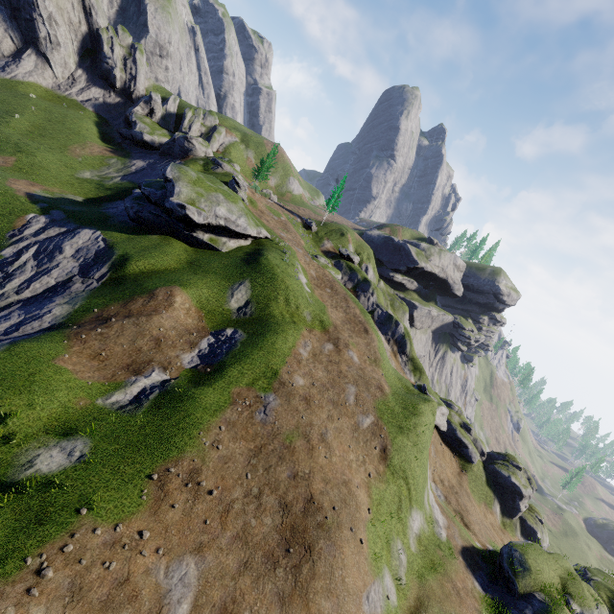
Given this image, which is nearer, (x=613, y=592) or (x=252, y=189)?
(x=613, y=592)

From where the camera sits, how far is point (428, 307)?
69.6m

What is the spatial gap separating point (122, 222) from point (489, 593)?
46.9m

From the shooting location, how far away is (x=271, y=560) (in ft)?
44.6

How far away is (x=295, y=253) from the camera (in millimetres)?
41094

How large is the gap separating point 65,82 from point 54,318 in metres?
60.5

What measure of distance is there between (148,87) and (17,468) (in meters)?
76.4

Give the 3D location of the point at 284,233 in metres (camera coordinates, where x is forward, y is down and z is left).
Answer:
(46.53, -11.12, 3.42)

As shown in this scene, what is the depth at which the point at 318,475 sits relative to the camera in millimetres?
17609

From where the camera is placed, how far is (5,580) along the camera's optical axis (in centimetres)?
971

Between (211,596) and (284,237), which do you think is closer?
(211,596)

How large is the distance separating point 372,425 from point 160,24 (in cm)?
10476

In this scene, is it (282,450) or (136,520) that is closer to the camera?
(136,520)

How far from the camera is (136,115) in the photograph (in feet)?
183

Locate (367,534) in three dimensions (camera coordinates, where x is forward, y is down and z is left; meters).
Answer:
(16.64, 12.35, -3.30)

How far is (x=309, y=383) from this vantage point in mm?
23750

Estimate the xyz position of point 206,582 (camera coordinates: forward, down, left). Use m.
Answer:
(12.15, 10.91, 3.97)

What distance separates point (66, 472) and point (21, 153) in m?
48.5

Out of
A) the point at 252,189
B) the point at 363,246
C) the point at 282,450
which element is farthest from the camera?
the point at 363,246

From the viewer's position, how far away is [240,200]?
123 feet

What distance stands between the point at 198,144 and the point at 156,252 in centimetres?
3057

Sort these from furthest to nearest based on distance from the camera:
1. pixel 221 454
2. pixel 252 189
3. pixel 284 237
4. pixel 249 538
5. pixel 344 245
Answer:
1. pixel 344 245
2. pixel 252 189
3. pixel 284 237
4. pixel 221 454
5. pixel 249 538

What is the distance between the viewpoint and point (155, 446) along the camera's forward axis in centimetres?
1572
